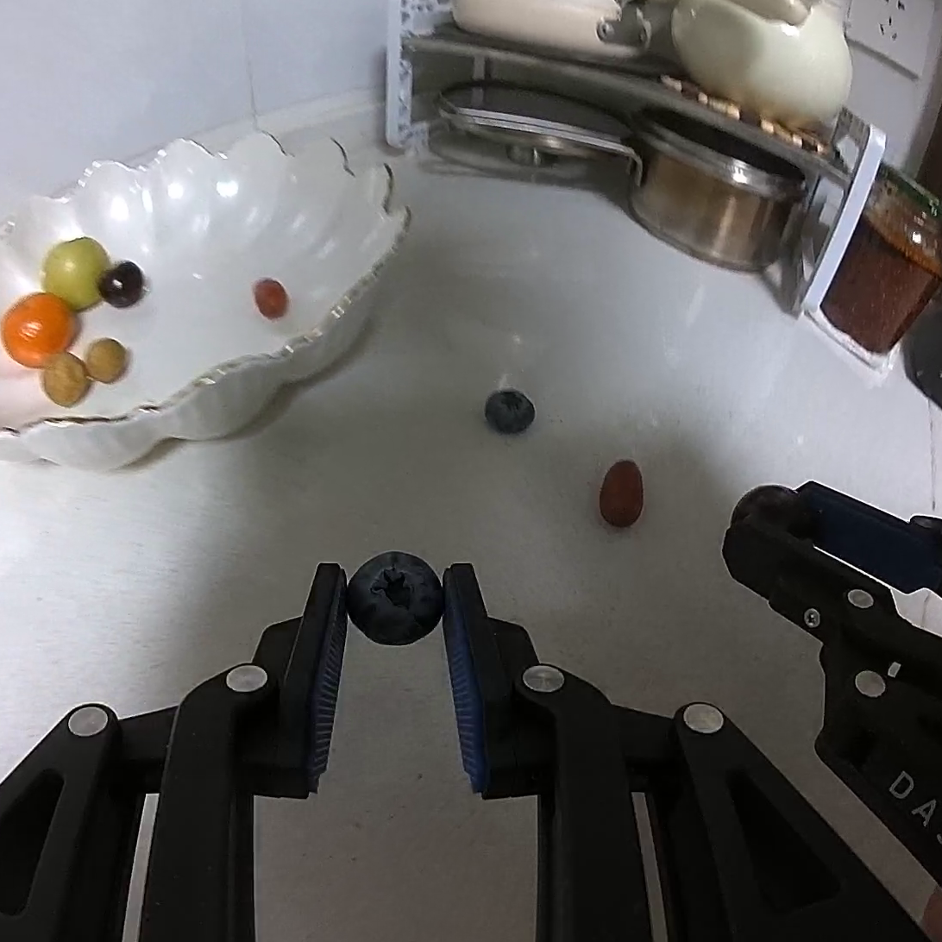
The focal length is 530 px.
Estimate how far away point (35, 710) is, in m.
0.152
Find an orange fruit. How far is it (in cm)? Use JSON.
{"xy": [37, 327], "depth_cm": 24.2}
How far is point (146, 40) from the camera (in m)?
0.277
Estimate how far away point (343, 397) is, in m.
0.255
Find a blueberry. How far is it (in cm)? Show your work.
Location: (392, 592)
Opposite edges: (366, 563), (425, 634)
Size in the image = √((425 - 366)² + (634 - 563)²) = 92 px
Real size ≈ 2.1 cm
Depth = focal length · real size / size in the image = 530 · 2.1 / 92 = 12.1 cm
